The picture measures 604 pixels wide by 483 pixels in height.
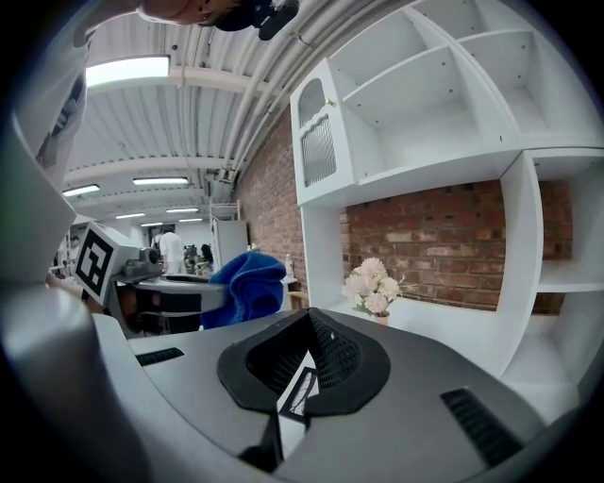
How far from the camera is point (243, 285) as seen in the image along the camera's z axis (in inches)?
5.18

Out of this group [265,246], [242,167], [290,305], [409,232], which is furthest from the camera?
[242,167]

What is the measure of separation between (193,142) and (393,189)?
301.4cm

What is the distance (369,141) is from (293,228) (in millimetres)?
929

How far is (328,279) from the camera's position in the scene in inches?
27.55

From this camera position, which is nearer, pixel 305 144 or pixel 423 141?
pixel 423 141

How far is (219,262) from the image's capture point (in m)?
2.093

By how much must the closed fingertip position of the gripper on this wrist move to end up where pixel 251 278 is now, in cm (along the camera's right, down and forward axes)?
(-4.9, -1.6, 2.6)

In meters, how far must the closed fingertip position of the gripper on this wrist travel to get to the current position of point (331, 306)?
0.659

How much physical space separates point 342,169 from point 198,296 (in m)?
0.444

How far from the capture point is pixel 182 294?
4.31 inches

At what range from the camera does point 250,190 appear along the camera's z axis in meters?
2.233

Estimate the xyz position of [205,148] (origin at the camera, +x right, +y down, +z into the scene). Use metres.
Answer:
(-1.897, -1.723, 2.020)

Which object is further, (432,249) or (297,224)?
(297,224)

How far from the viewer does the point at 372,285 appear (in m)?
0.289

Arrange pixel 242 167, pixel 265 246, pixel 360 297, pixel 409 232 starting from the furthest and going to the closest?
pixel 242 167, pixel 265 246, pixel 409 232, pixel 360 297

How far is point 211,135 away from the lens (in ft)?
5.732

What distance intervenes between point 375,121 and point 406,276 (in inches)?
26.72

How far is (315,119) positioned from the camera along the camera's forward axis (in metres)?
0.453

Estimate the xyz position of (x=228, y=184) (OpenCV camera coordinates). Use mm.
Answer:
(-1934, -1402, 3090)

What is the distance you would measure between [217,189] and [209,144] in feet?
4.869

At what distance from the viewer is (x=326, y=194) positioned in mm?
475

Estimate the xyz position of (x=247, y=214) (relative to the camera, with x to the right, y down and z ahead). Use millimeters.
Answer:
(-1093, -492, 2449)

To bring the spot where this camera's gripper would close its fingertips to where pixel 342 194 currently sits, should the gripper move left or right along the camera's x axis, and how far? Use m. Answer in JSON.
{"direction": "right", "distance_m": 0.127}

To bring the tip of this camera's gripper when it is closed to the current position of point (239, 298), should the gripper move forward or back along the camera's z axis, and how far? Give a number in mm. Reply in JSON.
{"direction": "forward", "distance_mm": 24}

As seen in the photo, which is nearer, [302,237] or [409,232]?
[409,232]

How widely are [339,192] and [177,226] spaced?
20.033ft
